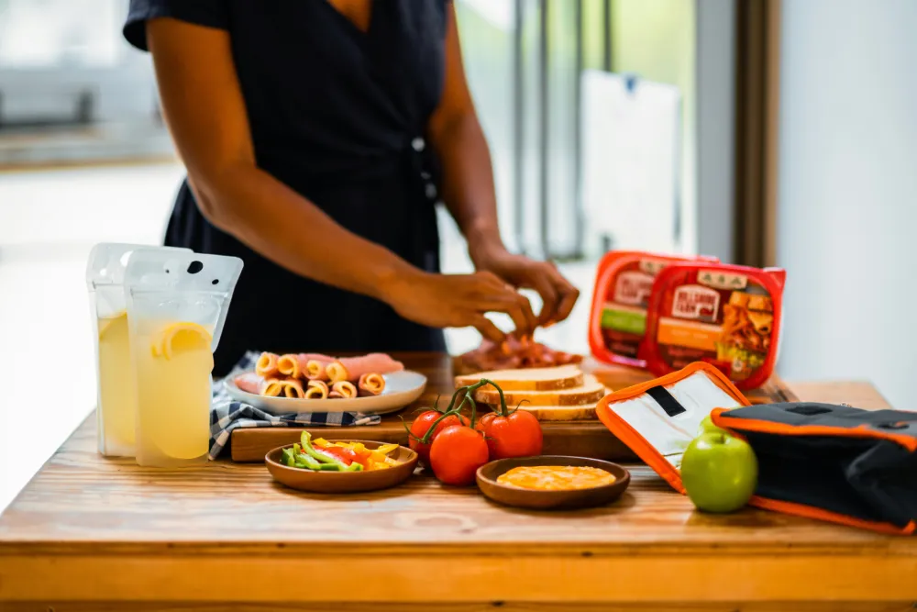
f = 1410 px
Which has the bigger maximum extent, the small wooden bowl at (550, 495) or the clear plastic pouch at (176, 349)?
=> the clear plastic pouch
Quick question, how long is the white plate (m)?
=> roughly 0.2 meters
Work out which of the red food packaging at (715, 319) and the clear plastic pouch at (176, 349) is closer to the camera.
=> the clear plastic pouch
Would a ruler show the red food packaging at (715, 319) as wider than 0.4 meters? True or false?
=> false
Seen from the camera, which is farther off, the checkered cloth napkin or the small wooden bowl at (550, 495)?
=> the checkered cloth napkin
